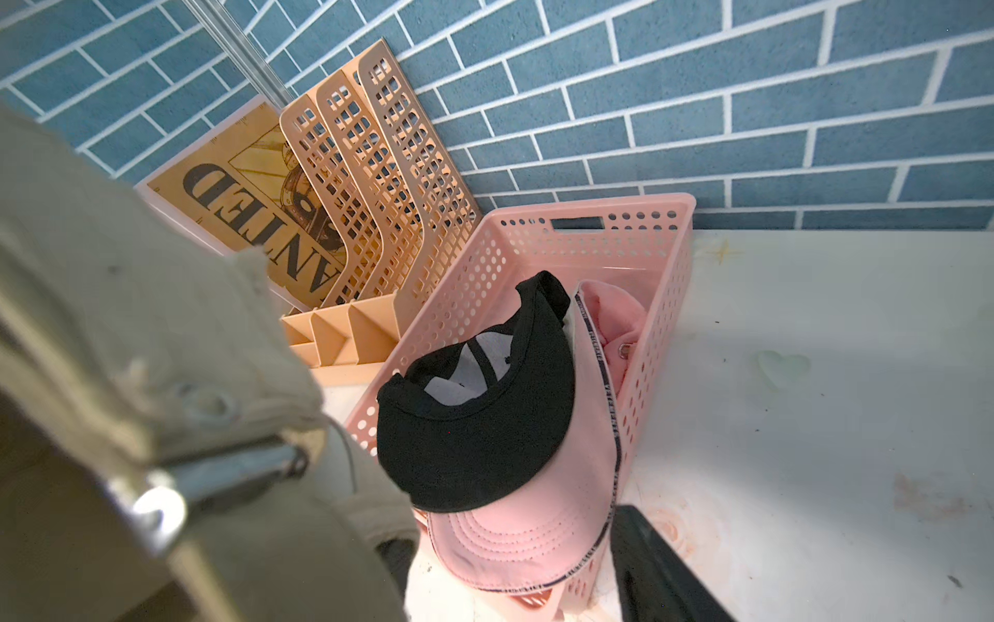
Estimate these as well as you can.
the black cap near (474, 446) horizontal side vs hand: left
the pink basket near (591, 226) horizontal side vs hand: right
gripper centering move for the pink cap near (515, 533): right 0 inches; down 4 inches
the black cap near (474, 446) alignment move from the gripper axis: left 1 inch; down 4 inches
